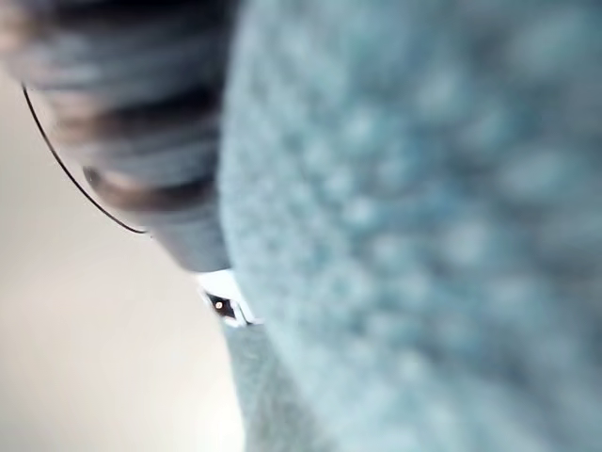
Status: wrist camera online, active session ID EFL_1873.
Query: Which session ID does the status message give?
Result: The active session ID is EFL_1873.
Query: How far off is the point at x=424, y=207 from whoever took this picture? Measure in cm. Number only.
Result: 4.2
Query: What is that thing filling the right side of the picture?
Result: It's a soft-looking, bumpy surface that looks like fabric, though it's too blurry to say exactly what it is.
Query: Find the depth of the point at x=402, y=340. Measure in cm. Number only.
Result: 4.5
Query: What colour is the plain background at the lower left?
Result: It's a pale beige or cream colour.
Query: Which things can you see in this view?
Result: I can see a large blurry teal textured surface, a dark ridged object with brownish bands, a thin dark curved line, a small white piece with a dark mark, and a pale background.
